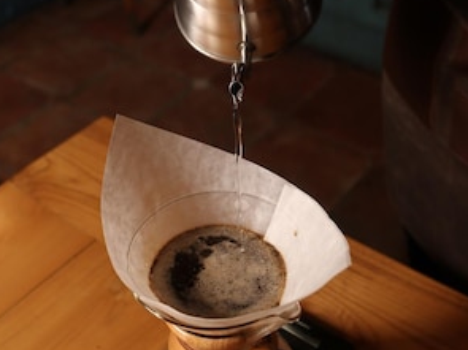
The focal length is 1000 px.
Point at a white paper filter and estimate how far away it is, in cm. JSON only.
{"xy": [200, 198], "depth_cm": 76.5}
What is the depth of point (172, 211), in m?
0.76
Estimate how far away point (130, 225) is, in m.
0.74
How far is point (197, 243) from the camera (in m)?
0.75
